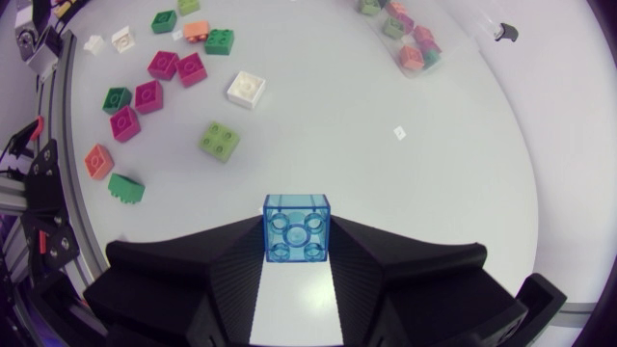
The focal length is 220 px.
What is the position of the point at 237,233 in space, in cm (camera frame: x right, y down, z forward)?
(-2.0, 2.3, 6.7)

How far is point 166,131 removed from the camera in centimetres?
21.9

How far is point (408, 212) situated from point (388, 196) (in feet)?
0.122

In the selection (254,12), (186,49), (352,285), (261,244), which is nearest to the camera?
(352,285)

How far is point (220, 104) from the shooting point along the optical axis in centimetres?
23.7

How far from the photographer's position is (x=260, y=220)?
0.091 m

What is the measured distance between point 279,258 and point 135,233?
0.662 feet

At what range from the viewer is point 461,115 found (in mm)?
308

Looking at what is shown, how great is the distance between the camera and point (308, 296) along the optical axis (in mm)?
210

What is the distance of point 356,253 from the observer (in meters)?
0.060

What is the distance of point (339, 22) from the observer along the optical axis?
0.977 ft

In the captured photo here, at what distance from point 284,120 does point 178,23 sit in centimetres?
24.0

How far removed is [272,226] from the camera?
0.097 m

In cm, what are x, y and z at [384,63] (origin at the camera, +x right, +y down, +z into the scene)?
(12.9, -15.2, 29.4)

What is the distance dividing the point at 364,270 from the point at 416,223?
0.244 meters

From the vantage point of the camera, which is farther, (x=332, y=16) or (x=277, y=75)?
(x=332, y=16)

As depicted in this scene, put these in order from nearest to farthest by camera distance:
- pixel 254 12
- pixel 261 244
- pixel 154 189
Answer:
1. pixel 261 244
2. pixel 154 189
3. pixel 254 12

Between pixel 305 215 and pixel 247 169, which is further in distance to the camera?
pixel 247 169

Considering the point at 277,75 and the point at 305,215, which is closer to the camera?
the point at 305,215

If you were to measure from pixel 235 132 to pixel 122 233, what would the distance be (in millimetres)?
186

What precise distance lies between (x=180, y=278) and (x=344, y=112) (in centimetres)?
25.4

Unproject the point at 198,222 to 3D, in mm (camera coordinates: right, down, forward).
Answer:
(-107, 63, 207)

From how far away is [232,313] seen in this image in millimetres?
52
